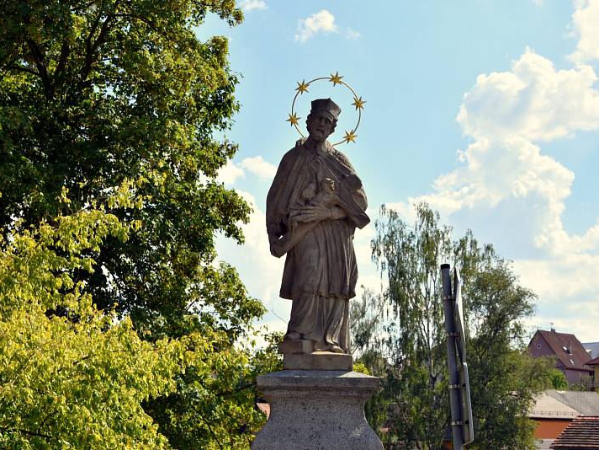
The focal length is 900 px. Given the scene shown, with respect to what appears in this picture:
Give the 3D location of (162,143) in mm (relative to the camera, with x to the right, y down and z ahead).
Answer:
(-2501, -1485, 16339)

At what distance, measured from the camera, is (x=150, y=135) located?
1596cm

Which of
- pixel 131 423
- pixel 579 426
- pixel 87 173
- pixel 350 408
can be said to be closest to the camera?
pixel 350 408

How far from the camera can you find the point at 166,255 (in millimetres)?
17775

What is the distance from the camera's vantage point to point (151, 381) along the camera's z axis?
11.2 m

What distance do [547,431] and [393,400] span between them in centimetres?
2523

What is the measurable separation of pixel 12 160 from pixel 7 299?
17.6 ft

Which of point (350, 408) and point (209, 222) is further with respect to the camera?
point (209, 222)

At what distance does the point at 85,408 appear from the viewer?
9226 mm

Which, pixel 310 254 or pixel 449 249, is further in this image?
pixel 449 249

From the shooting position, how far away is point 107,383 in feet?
33.0

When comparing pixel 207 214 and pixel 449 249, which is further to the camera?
pixel 449 249

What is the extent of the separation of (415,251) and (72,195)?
84.2ft

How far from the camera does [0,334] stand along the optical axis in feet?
31.6

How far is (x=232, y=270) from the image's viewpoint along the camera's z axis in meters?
19.0

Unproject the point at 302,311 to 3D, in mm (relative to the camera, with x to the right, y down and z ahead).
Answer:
(23, 689, 7150)

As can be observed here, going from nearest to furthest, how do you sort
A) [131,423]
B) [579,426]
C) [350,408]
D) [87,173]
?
[350,408]
[131,423]
[87,173]
[579,426]

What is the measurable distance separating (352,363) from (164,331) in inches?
402

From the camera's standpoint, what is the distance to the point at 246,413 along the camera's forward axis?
17.4 meters

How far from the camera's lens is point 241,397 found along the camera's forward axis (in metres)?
17.5

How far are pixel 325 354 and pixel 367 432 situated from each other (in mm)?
668

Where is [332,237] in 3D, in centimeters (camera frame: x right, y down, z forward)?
(27, 10, 734)

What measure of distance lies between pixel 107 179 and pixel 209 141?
135 inches
